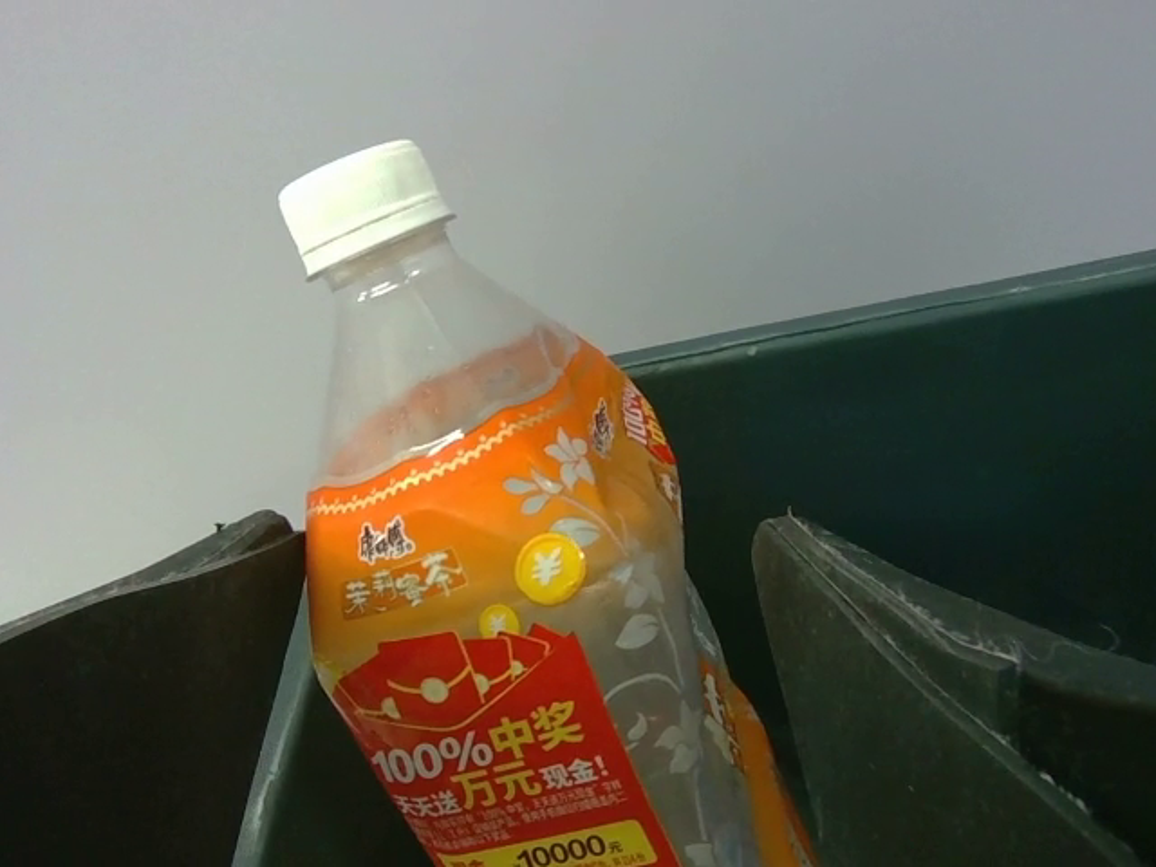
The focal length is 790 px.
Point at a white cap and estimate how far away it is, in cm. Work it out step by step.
Location: (365, 199)
Edges: (291, 233), (428, 173)
Size in the image = √((428 - 291)² + (233 - 173)²) = 150 px
True size ≈ 2.4 cm
Distance = focal length · true size / size in the image = 790 · 2.4 / 150 = 12.6 cm
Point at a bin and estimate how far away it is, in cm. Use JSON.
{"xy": [1041, 432], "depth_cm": 21.1}
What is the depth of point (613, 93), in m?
0.25
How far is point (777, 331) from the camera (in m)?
0.21
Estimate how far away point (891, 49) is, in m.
0.24
